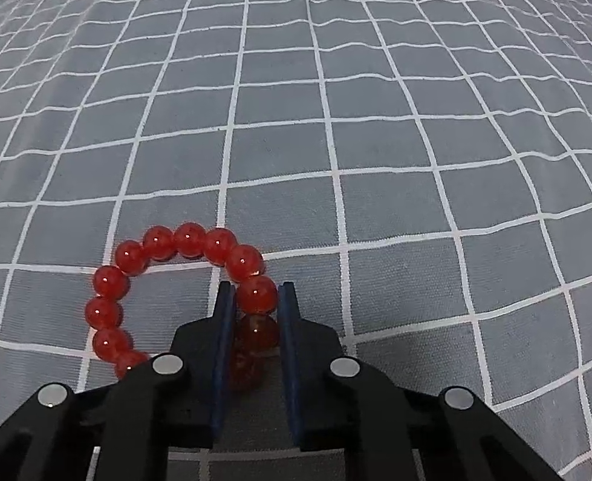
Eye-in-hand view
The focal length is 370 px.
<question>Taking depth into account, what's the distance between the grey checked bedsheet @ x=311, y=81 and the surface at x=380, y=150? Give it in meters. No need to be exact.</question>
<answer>Approx. 0.06 m</answer>
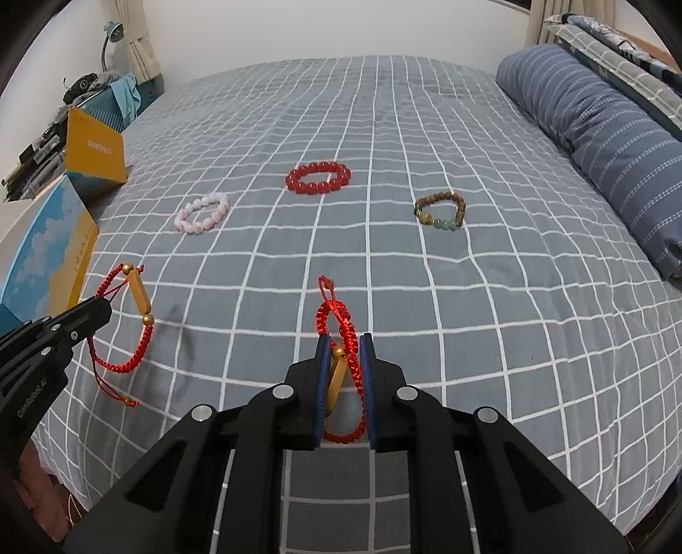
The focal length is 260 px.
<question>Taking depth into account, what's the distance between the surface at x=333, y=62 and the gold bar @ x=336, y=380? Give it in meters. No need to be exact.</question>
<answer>Approx. 1.02 m</answer>
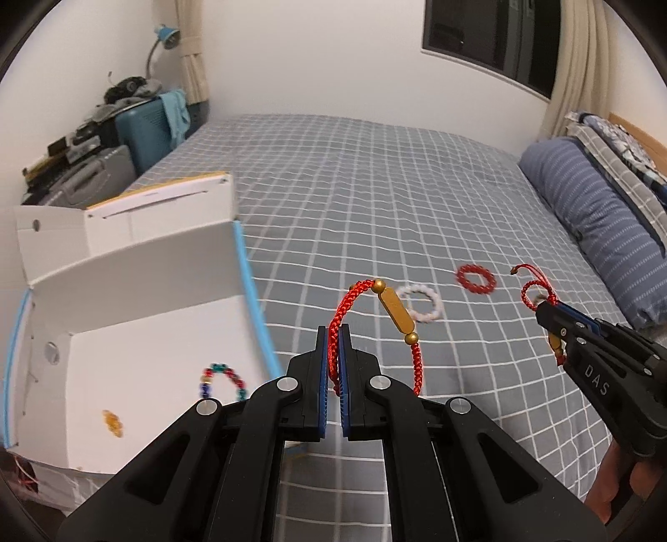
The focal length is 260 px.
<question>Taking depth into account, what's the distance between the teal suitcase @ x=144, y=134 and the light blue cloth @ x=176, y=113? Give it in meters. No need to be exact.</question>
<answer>Approx. 0.18 m</answer>
